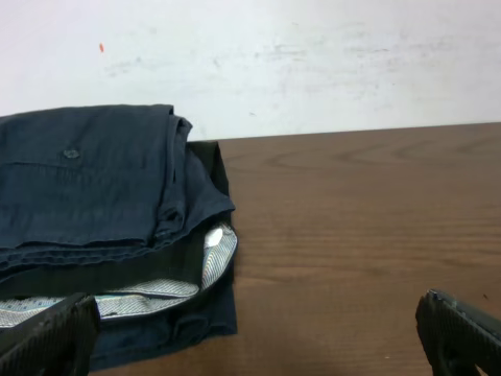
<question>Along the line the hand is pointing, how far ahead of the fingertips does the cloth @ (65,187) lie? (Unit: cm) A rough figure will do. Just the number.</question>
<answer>19</answer>
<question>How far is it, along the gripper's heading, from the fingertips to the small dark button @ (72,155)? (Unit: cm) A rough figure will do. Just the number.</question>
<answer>23</answer>
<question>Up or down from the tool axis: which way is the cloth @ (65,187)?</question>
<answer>down</answer>
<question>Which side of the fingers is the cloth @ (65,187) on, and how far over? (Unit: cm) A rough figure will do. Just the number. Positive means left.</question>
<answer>+17</answer>
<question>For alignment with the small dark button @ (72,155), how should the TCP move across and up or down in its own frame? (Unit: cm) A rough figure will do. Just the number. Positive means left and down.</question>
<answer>(+18, +4)</answer>
